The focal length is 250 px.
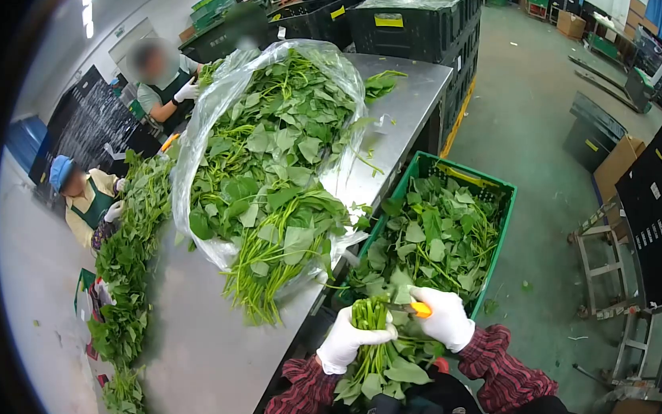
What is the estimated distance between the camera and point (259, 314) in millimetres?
470

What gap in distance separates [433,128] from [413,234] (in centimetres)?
62.9

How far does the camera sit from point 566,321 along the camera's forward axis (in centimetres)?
76.1

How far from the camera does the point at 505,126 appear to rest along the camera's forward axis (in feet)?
4.707

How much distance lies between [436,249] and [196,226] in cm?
65.3

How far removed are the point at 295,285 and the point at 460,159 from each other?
1.390 meters

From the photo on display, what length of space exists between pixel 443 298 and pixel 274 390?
0.419 meters

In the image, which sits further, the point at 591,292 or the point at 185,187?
the point at 591,292

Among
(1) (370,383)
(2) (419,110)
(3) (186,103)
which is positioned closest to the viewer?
(1) (370,383)

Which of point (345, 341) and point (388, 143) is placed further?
point (388, 143)

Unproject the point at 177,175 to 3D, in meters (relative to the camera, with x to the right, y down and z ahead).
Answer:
(-0.419, -0.090, 0.565)

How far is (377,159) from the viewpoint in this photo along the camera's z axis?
24.19 inches

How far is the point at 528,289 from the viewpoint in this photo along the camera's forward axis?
3.220 feet

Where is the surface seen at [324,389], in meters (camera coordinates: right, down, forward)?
(-0.021, 0.267, 0.290)

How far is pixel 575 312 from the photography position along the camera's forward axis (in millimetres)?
751

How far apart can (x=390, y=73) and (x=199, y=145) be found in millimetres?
677

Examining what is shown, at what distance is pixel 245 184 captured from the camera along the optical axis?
0.589m

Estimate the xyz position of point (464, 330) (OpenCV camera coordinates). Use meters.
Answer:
(0.189, 0.180, 0.283)

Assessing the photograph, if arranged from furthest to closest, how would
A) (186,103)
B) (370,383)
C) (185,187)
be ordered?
(186,103)
(185,187)
(370,383)

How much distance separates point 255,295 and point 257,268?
0.073 metres

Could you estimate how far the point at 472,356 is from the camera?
26.4 cm

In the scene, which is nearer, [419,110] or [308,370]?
[308,370]

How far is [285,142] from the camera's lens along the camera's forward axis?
57.4cm
